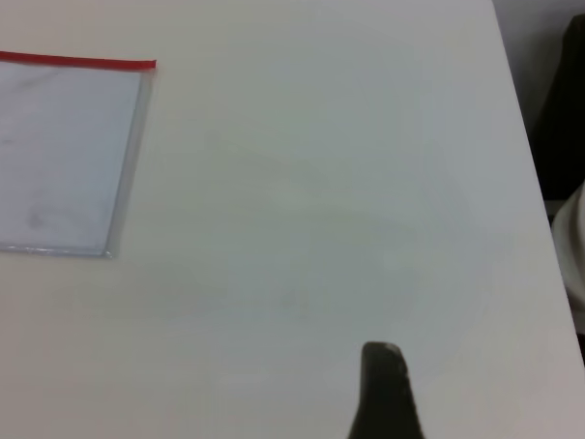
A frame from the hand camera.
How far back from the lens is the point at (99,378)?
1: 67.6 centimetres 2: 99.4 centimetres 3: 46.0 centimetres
3

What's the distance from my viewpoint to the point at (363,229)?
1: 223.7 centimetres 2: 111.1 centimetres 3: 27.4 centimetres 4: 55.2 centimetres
4

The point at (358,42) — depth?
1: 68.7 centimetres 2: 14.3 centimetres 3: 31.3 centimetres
1

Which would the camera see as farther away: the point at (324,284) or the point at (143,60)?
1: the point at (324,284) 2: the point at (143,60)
2

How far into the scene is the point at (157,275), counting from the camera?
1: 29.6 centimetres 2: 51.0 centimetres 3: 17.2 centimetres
2

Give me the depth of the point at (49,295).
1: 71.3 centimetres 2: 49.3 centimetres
2

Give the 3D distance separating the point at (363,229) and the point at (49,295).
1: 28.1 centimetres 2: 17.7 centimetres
1

